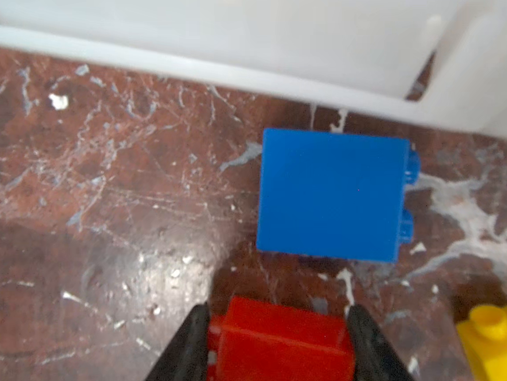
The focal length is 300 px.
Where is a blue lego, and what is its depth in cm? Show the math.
Pixel: (333, 179)
Edge pixels: (260, 189), (403, 201)
Size in pixels = sqrt((403 - 260)^2 + (201 - 189)^2) = 144 px
Physical size: about 3.8 cm
Distance from the camera = focal length * physical size / size in pixels = 300 * 3.8 / 144 = 7.9 cm
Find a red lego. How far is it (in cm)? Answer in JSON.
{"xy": [283, 366], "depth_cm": 8.2}
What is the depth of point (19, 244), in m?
0.104
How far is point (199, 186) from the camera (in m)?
0.098
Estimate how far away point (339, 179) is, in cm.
8.0
